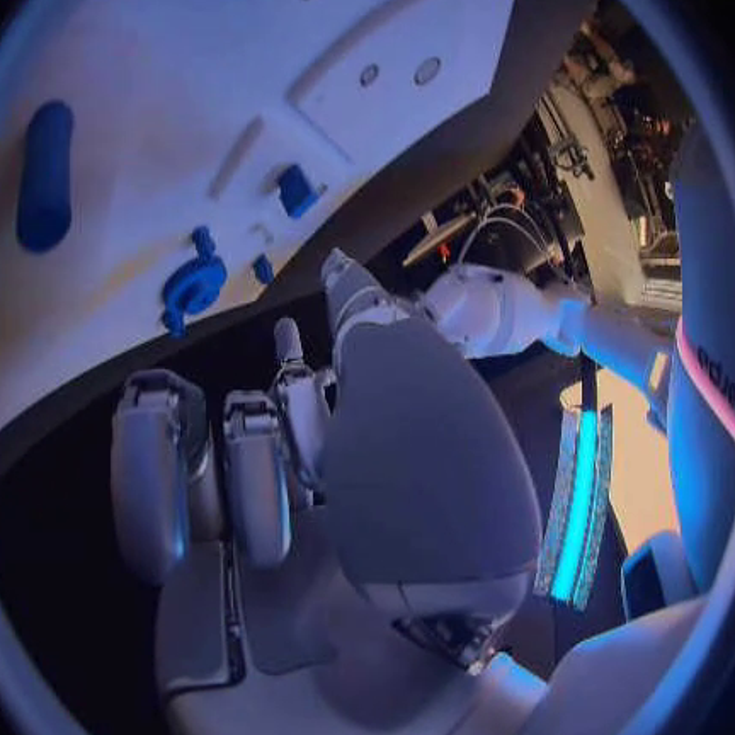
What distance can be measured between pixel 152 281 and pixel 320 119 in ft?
0.489

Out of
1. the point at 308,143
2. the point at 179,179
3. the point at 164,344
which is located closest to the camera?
the point at 179,179

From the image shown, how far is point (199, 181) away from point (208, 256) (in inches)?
1.84

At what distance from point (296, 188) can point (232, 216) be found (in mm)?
55

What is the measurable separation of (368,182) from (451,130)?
0.119 m

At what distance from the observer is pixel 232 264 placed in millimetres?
194

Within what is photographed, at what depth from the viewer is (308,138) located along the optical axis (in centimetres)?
11.6

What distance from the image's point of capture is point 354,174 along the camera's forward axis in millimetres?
196

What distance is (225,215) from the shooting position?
5.14 inches

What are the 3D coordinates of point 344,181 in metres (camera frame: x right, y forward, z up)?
(-0.020, 0.195, 0.146)

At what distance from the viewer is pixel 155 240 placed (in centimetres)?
9.5

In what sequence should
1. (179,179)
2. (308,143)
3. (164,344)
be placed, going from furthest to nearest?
(164,344), (308,143), (179,179)

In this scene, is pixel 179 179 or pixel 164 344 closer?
pixel 179 179

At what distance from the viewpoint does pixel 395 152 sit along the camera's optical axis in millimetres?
198

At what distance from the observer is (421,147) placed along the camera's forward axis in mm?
217

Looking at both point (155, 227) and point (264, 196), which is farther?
point (264, 196)

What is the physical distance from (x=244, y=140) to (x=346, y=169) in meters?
0.110

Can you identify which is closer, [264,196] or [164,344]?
[264,196]

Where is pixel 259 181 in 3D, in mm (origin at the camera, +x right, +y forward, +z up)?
(-68, 120, 98)

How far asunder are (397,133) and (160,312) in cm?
25.4

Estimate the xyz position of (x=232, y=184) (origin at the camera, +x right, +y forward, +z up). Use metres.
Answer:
(-0.079, 0.105, 0.088)

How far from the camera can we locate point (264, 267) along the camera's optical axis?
223 millimetres

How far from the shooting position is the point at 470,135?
24.4 cm
